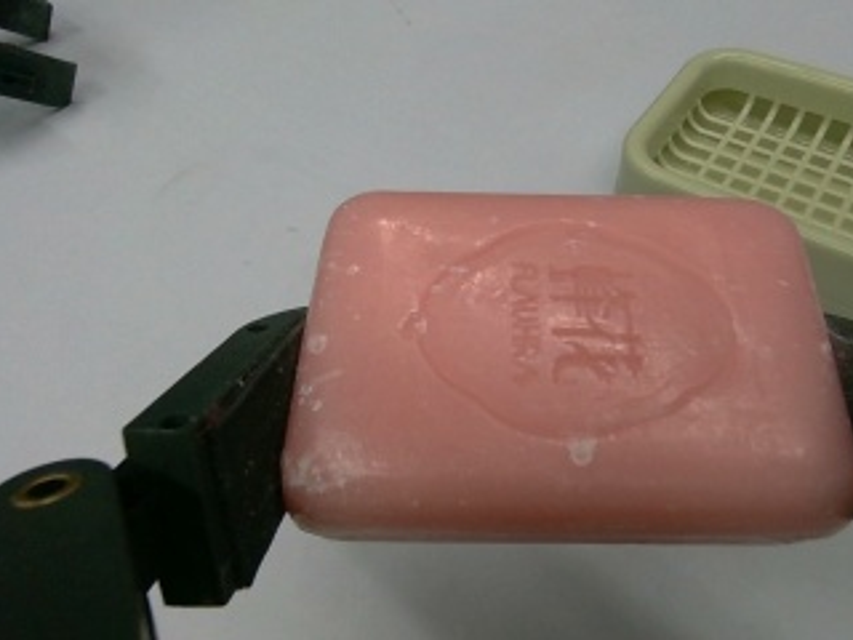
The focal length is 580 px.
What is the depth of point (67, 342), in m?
0.214
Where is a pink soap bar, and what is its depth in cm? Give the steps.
Location: (571, 382)
Edges: (299, 367), (833, 367)
Apparent size = 833 - 299 = 534 px
True size ≈ 7.2 cm
Depth = focal length × true size / apparent size = 580 × 7.2 / 534 = 7.8 cm
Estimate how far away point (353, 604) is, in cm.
15.7
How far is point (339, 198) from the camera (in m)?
0.245
